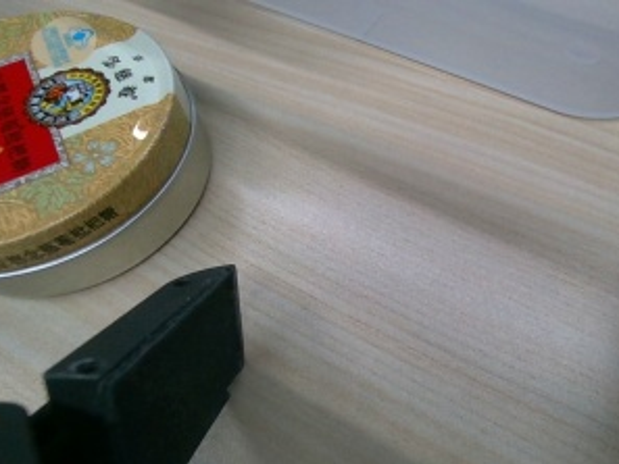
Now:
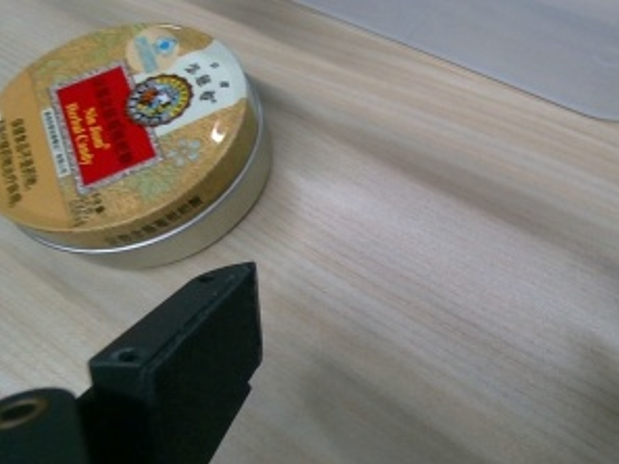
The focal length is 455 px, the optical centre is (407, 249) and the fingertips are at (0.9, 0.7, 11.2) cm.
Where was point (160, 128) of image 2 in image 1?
[67, 129]
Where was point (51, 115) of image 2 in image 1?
out of view
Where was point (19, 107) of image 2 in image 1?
out of view
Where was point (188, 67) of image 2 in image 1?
[106, 60]
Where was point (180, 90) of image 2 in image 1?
[94, 86]
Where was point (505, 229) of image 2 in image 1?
[477, 239]
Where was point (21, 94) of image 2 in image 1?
out of view
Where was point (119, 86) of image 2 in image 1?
[20, 81]
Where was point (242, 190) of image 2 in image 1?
[172, 201]
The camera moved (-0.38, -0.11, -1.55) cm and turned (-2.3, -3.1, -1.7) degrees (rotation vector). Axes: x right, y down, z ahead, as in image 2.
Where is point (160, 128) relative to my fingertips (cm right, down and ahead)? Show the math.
Same point in image 1: (67, 129)
Lens distortion: small
Without the rotation = (67, 129) rotated by (2.3, 3.1, 1.7) degrees = (104, 105)
Parallax in x = 104 - 160 = -56 px
Pixels from centre = 104 - 407 = -303 px
Depth = (focal length × move right - pixels from centre × move ahead) / parallax = (455 × (-0.38) - (-303) × (-1.55)) / (-56) = (-172.9 - 469.65) / (-56) = -642.55 / (-56) = 11.5 cm
Right of the camera = (x - centre x) × depth / focal length = (160 - 407) × 11.5 / 455 = -6.2 cm
Down from the camera = (y - centre y) × depth / focal length = (128 - 249) × 11.5 / 455 = -3.1 cm
From the fingertips = (right, down, depth) - fingertips = (-6.2, -3.1, 11.5) - (0.9, 0.7, 11.2) = (-7.1, -3.8, 0.3) cm
If I closed now, would that point be between the fingertips? no
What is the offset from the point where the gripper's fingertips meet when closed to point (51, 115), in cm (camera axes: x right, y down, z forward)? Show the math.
Same point in image 1: out of view, so can't triangulate
Depth by eye ≈ 11.8 cm
Right of the camera ≈ -9.4 cm
Down from the camera ≈ -3.5 cm
From the fingertips = (right, down, depth) - fingertips = (-9.4, -3.5, 11.8) - (0.9, 0.7, 11.2) = (-10.3, -4.2, 0.6) cm
If I closed now, would that point be between the fingertips? no
